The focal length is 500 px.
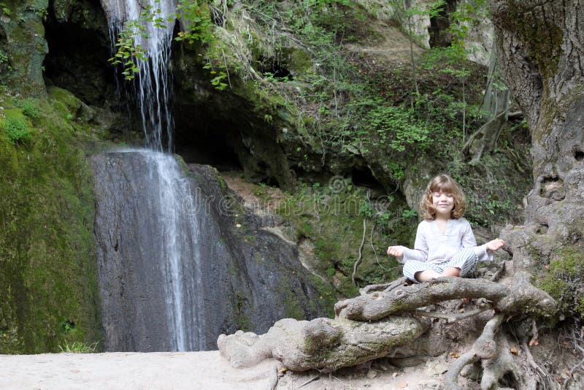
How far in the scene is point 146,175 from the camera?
8680mm

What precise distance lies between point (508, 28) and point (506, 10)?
0.63 ft

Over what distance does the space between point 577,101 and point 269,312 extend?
5.43m

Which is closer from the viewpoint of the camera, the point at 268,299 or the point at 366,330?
the point at 366,330

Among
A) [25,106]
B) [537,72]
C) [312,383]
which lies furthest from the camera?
[25,106]

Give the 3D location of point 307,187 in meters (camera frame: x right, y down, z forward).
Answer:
(0.33, -0.16, 10.45)

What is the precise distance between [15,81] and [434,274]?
26.8 ft

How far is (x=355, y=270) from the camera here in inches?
372

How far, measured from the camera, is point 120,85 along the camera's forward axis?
38.8 feet

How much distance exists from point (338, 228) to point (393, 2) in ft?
15.6

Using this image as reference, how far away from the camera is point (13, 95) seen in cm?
848

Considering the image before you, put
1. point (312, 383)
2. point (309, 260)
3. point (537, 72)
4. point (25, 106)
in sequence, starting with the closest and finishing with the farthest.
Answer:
point (312, 383) → point (537, 72) → point (25, 106) → point (309, 260)

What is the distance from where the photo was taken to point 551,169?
176 inches

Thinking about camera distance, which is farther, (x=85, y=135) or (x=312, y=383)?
(x=85, y=135)

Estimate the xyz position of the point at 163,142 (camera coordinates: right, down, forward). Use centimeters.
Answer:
(-312, -126, 1199)

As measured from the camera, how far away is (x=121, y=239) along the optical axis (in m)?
7.89

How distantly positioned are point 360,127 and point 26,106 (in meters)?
5.92

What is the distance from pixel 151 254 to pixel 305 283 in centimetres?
268

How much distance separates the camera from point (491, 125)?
9.44 meters

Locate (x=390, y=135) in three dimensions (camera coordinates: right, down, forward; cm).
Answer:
(192, -116, 967)

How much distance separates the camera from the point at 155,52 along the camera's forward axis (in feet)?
33.4

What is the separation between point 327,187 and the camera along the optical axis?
10.4 m

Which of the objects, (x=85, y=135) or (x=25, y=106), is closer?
(x=25, y=106)
